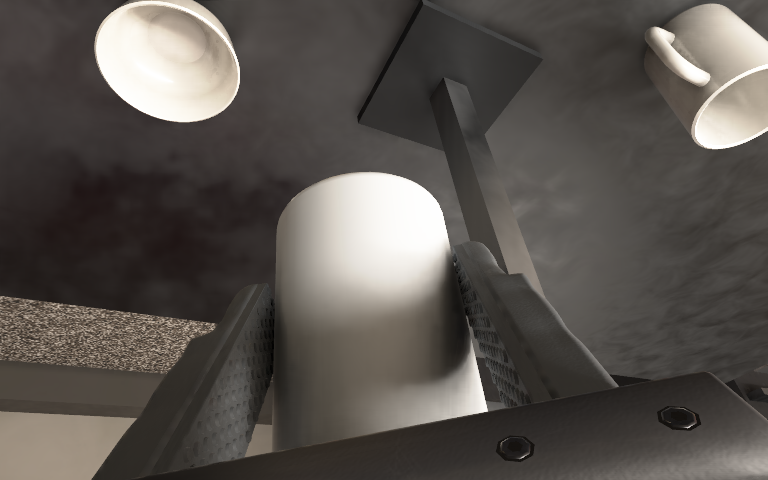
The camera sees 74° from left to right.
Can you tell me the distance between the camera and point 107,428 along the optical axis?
2.60 metres

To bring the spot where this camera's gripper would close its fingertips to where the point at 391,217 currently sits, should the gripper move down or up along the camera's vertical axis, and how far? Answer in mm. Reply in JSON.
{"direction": "up", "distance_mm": 27}

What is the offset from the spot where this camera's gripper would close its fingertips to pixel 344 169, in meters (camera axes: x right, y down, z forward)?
(-0.034, -0.092, 0.337)

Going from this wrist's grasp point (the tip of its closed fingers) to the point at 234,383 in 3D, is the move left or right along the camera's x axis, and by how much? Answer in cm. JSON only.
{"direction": "left", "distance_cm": 3.2}

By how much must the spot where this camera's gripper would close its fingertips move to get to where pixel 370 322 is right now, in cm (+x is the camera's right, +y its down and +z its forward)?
(0.3, 0.3, -4.2)

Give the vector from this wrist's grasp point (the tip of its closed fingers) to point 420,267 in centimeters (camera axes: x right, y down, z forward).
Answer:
(1.8, -1.1, -2.6)

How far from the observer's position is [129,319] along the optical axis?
2.21 m

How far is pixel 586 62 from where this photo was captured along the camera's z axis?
455 millimetres

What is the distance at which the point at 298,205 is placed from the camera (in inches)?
7.03

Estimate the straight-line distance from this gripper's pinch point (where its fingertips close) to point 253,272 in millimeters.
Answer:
481

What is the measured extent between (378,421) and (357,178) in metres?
0.08

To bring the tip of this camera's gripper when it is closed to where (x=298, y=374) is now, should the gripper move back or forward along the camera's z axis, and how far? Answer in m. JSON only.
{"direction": "back", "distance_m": 0.042}

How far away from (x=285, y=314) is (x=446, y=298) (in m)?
0.05

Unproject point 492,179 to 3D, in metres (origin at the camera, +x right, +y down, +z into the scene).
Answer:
(0.079, -0.044, 0.369)

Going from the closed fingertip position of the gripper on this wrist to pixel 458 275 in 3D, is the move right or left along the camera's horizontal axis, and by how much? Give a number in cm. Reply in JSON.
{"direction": "right", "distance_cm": 3.1}

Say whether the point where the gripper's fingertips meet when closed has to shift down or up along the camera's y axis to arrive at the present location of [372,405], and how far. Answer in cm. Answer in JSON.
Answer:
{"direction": "down", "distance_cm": 2.2}

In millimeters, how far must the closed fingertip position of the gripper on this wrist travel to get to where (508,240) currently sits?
171

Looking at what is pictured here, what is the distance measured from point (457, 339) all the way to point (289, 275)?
0.06 m

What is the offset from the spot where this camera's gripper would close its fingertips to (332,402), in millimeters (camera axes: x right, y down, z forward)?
(-7, 22, -53)

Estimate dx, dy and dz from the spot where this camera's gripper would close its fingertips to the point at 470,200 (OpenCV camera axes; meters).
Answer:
(0.068, -0.048, 0.177)
